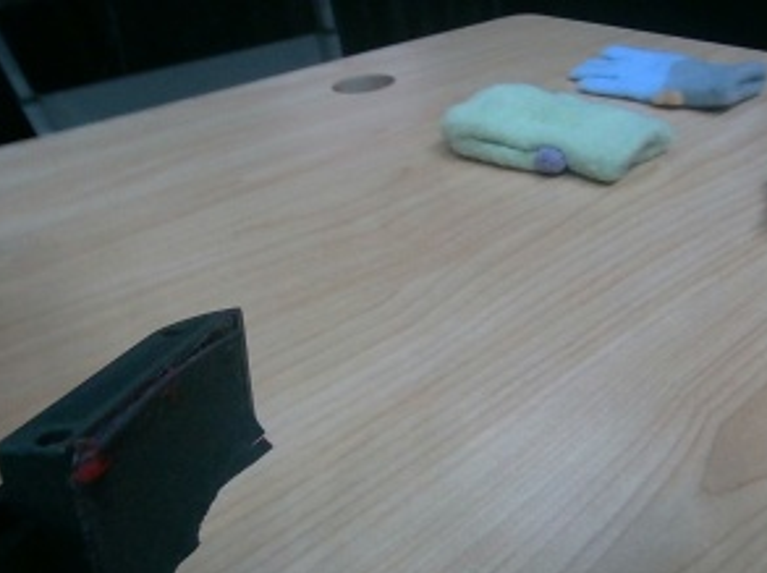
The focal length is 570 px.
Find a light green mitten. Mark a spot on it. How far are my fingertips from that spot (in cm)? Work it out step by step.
Where the fingertips would meet: at (519, 352), depth ≈ 11.4 cm
Light green mitten: at (522, 126), depth ≈ 30.0 cm
Ahead = object depth − fingertip depth = 30.0 − 11.4 = 18.6 cm
Right of the fingertips ≈ 1.7 cm
Down from the fingertips ≈ -10.7 cm
Total distance = √(ahead² + right² + down²) = √(18.6² + 1.7² + (-10.7)²) = 21.5 cm
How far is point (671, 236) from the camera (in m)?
0.24
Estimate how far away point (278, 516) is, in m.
0.15
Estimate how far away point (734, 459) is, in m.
0.15
